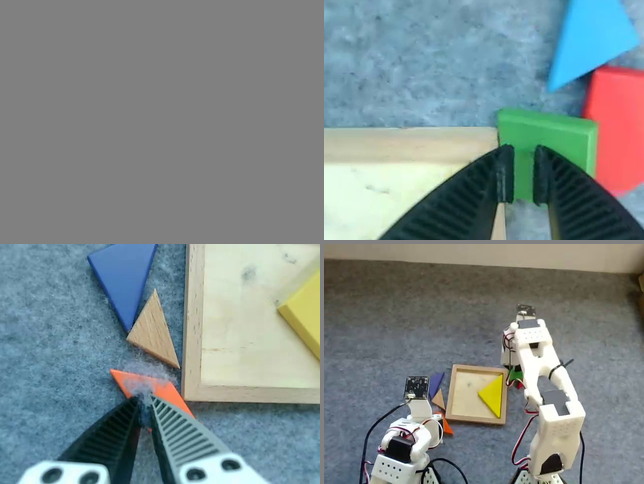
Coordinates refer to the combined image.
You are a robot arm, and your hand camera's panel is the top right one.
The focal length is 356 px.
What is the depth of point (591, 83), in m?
0.12
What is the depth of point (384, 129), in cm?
13.4
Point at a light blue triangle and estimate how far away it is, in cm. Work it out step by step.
Position in the image: (592, 26)
Edges: (564, 17), (638, 38)
Apparent size = √((638 - 564)² + (38 - 17)²) = 77 px
Real size ≈ 2.4 cm
Distance from the camera = focal length × real size / apparent size = 356 × 2.4 / 77 = 11.1 cm
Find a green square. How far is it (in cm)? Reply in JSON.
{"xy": [548, 137], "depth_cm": 12.3}
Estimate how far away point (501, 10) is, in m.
0.12
